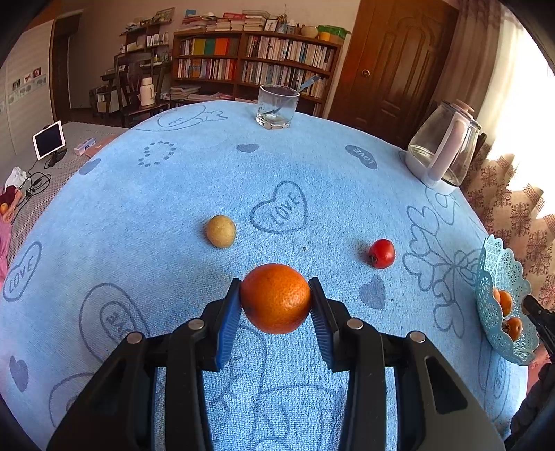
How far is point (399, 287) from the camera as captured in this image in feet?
0.606

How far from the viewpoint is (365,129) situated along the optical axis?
1.709 metres

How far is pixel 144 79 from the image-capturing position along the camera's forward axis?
1186 millimetres

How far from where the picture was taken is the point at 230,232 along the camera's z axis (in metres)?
0.172

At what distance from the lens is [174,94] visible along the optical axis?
1.746m

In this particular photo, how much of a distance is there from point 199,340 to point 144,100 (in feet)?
6.473

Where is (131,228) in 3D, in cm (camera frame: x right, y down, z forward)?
(-13.5, 0.0, 16.8)

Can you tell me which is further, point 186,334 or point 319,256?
point 319,256

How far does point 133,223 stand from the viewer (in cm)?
17.3

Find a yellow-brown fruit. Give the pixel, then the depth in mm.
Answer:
(221, 231), 169 mm

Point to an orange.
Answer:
(276, 302)

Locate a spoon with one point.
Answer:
(308,84)

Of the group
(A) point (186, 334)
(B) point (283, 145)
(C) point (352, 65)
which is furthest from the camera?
(C) point (352, 65)

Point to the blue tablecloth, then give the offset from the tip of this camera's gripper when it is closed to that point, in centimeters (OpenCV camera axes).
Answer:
[174,195], offset (-10.7, -7.0, 7.6)

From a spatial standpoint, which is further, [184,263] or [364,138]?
[364,138]

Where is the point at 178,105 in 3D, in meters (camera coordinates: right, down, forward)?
(-1.034, -1.313, 1.833)

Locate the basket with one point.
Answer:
[492,305]

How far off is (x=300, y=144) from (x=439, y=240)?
0.883 ft

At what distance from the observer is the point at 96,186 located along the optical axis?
0.609 ft

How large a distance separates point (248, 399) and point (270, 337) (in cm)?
4.9

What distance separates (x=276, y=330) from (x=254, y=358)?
0.046 meters

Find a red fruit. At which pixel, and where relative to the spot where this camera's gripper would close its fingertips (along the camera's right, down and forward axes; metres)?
[382,254], offset (0.102, -0.011, 0.054)

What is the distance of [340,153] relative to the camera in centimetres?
34.5
